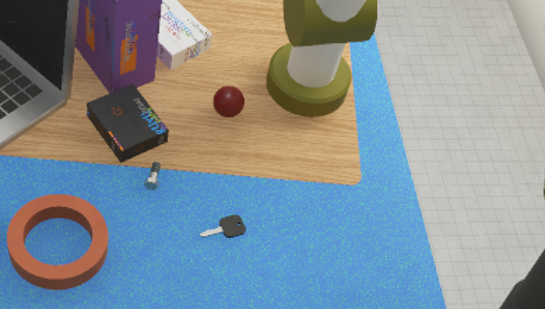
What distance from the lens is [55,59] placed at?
1074mm

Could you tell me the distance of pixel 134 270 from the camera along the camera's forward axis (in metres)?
0.991

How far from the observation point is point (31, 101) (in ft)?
3.587

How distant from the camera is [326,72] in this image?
1.134 m

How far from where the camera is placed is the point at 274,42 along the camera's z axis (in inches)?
48.76

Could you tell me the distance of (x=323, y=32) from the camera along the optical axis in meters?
1.059
